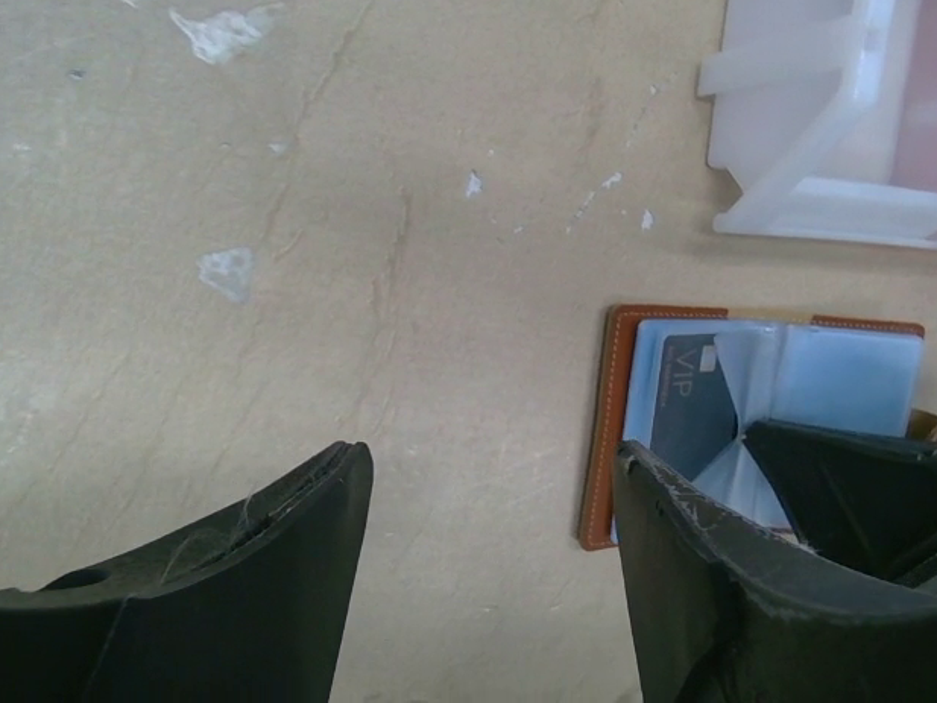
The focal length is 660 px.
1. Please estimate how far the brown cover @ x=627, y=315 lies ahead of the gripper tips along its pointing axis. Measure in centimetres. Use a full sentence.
In the pointing direction, the distance still to close between the jaws and the brown cover @ x=627, y=315 is 9.9 centimetres.
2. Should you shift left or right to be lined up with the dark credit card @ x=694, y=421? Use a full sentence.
Relative to my fingers, the dark credit card @ x=694, y=421 is on my right.
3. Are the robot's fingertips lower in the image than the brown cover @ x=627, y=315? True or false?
True.
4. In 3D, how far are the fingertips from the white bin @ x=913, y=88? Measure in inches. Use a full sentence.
The straight-line distance between the gripper tips and the white bin @ x=913, y=88 is 10.2 inches.
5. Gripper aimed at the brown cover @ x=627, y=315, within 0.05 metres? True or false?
False
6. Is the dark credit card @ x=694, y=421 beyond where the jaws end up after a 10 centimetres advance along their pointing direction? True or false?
False
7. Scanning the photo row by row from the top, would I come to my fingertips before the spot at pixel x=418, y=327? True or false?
False.
